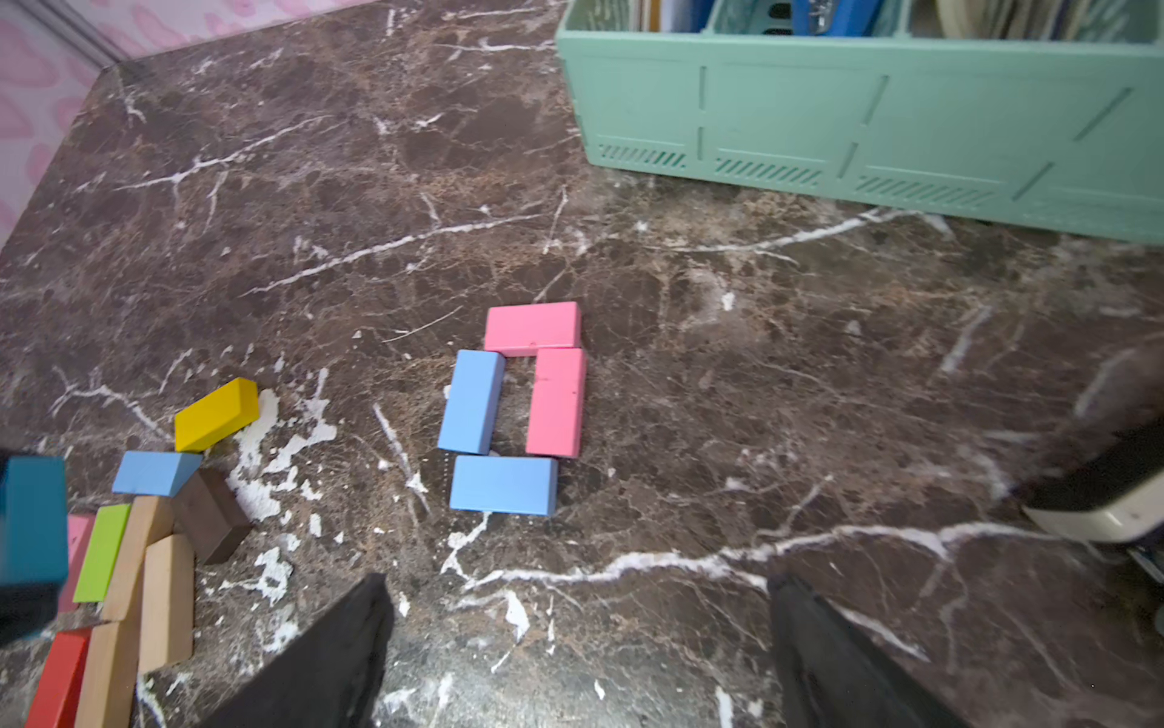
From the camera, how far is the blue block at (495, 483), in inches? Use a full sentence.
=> In this image, the depth of the blue block at (495, 483) is roughly 9.3 in.
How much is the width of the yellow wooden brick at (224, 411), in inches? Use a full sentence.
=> The breadth of the yellow wooden brick at (224, 411) is about 1.4 in.
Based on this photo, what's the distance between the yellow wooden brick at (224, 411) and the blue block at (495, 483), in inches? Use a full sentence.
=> The yellow wooden brick at (224, 411) and the blue block at (495, 483) sit about 9.0 in from each other.
